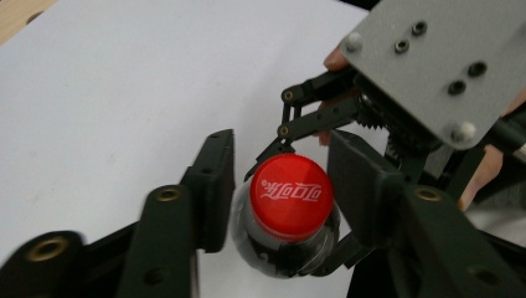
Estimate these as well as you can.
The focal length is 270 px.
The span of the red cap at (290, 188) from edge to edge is 0.03 m.
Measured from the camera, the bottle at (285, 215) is 0.09 m away.
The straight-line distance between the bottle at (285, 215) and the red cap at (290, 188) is 0.01 m.
